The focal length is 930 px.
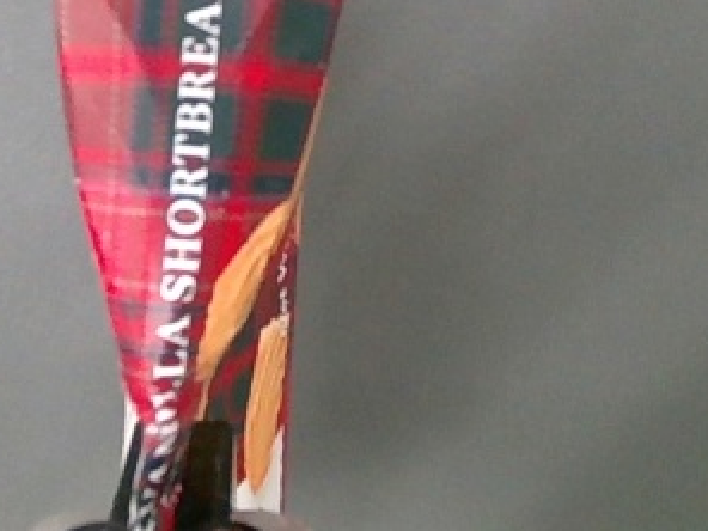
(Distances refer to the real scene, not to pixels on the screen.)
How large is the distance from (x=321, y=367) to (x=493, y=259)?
86 millimetres

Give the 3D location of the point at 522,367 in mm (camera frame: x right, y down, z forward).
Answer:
(71, 43, 418)

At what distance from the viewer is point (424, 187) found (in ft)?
1.272

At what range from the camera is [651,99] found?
0.400 m

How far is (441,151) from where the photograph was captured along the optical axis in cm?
38.6

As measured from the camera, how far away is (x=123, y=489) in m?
0.134

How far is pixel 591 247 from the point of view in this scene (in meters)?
0.411

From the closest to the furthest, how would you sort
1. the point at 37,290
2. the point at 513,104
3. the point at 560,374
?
the point at 37,290, the point at 513,104, the point at 560,374

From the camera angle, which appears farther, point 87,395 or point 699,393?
point 699,393

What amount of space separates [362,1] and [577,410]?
0.203 meters

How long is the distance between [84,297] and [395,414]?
0.142m

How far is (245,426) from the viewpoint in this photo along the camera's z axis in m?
0.156

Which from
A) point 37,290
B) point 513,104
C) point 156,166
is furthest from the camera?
point 513,104

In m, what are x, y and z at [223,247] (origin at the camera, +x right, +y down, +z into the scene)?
(-0.018, -0.003, 0.125)

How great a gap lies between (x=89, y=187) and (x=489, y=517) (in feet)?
1.141

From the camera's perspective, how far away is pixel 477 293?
1.329ft

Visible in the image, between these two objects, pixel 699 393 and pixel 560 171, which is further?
pixel 699 393

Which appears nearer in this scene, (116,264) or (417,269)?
(116,264)

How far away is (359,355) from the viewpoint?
0.400m

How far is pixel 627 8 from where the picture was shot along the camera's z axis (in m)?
0.388

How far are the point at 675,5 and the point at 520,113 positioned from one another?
79mm

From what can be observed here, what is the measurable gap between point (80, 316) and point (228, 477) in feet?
0.800

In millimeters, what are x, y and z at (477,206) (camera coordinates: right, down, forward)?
(50, -25, 395)
